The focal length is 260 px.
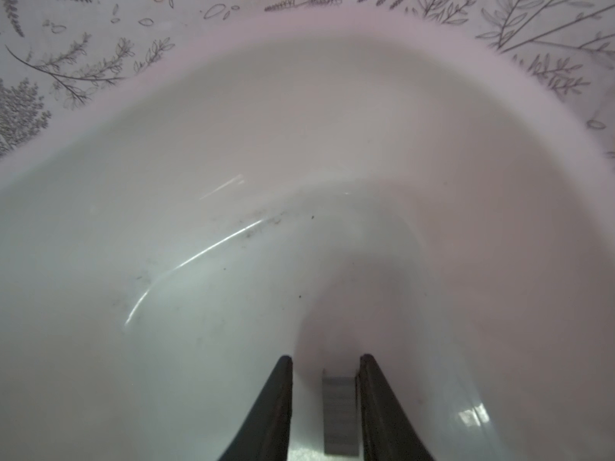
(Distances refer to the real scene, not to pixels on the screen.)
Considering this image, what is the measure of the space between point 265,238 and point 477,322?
8.5 cm

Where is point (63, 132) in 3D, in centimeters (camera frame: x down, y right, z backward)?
(-4.6, -12.2, -13.8)

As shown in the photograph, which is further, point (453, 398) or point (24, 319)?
point (24, 319)

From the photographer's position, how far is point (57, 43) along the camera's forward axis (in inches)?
5.60

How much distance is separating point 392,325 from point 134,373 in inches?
4.43

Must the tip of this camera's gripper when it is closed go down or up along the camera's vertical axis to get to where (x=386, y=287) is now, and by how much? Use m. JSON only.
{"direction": "up", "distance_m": 0.028}

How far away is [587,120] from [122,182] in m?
0.195

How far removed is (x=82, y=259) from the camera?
0.429 ft

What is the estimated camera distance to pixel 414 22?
10.2 centimetres

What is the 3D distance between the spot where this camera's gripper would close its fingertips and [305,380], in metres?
0.012

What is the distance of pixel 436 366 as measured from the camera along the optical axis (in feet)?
0.298

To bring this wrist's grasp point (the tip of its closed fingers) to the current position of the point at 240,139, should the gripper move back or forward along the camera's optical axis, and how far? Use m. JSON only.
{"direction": "forward", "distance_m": 0.021}

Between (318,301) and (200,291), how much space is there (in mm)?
51

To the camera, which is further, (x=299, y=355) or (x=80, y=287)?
(x=80, y=287)

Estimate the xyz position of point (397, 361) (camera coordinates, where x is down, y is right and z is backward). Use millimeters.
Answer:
(45, 34, -95)

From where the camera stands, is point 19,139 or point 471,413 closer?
point 471,413

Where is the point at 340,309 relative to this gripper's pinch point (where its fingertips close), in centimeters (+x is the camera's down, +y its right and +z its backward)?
(-2.0, 0.7, -0.5)

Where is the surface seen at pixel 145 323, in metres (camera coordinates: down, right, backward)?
(0.037, -0.069, -0.118)

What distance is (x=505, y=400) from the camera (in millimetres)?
85

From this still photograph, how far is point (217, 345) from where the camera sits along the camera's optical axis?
0.364 ft

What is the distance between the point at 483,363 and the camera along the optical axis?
0.285 feet

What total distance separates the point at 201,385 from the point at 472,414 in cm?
10.4

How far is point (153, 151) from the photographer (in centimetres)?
12.6

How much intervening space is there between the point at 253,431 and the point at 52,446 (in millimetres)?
131

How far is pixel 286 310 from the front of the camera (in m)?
0.105
